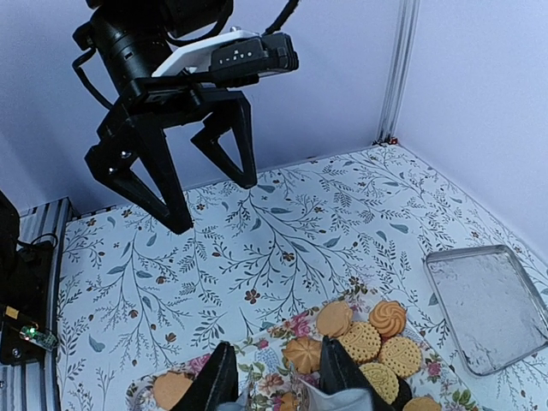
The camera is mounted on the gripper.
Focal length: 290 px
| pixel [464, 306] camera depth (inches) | 11.9 |
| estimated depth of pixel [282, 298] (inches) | 12.8 |
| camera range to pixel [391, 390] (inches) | 8.4 |
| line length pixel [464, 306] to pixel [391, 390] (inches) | 6.5 |
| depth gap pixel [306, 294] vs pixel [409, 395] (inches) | 4.4 |
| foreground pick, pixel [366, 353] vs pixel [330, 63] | pixel [366, 353] |
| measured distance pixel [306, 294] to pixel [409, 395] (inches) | 6.4 |
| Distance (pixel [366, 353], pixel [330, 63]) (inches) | 19.8 |
